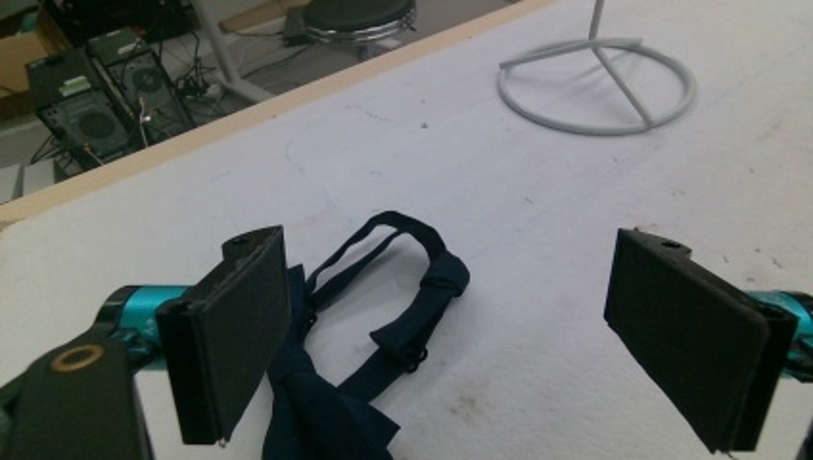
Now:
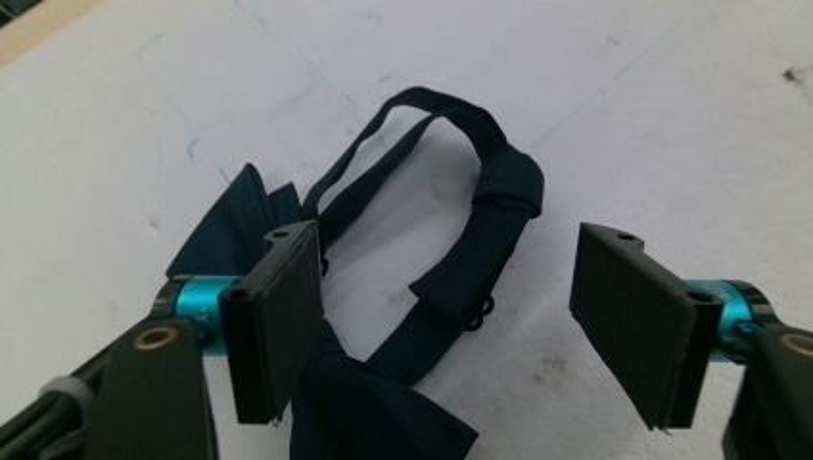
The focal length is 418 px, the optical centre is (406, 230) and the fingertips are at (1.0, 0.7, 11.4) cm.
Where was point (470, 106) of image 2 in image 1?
[424, 225]
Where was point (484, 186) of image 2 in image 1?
[426, 273]
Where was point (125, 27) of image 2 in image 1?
[208, 165]
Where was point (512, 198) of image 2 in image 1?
[443, 280]
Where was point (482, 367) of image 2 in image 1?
[415, 400]
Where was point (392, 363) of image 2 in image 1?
[352, 390]
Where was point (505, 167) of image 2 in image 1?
[441, 263]
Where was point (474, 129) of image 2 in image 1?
[426, 240]
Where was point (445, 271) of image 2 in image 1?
[395, 326]
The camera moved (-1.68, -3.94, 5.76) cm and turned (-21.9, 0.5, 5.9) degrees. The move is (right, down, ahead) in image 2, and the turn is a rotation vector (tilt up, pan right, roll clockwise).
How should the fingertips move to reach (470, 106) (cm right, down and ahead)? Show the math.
In image 1: (424, 225)
Lens distortion: small
Corrected for the turn = (424, 225) rotated by (21.9, -0.5, -5.9) degrees = (412, 55)
Disparity in x = 412 - 470 = -58 px
Pixels from centre = 412 - 406 = 6 px
Depth = (focal length * move right - pixels from centre * move ahead) / disparity = (418 * (-1.68) - 6 * 5.76) / (-58) = (-702.24 - 34.56) / (-58) = -736.8 / (-58) = 12.7 cm
Right of the camera = (x - centre x) * depth / focal length = (470 - 406) * 12.7 / 418 = 1.9 cm
Down from the camera = (y - centre y) * depth / focal length = (106 - 230) * 12.7 / 418 = -3.8 cm
From the fingertips = (right, down, depth) - fingertips = (1.9, -3.8, 12.7) - (1.0, 0.7, 11.4) = (0.9, -4.5, 1.3) cm
Is that point where the fingertips would close? no
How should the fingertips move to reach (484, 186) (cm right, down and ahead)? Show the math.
In image 1: (426, 273)
Lens distortion: small
Corrected for the turn = (426, 273) rotated by (21.9, -0.5, -5.9) degrees = (419, 108)
Disparity in y = 108 - 186 = -78 px
Pixels from centre = 108 - 230 = -122 px
Depth = (focal length * move down - pixels from centre * move ahead) / disparity = (418 * (-3.94) - (-122) * 5.76) / (-78) = (-1646.92 - (-702.72)) / (-78) = -944.2 / (-78) = 12.1 cm
Right of the camera = (x - centre x) * depth / focal length = (484 - 406) * 12.1 / 418 = 2.3 cm
Down from the camera = (y - centre y) * depth / focal length = (186 - 230) * 12.1 / 418 = -1.3 cm
From the fingertips = (right, down, depth) - fingertips = (2.3, -1.3, 12.1) - (1.0, 0.7, 11.4) = (1.3, -2.0, 0.7) cm
Is that point where the fingertips would close? maybe
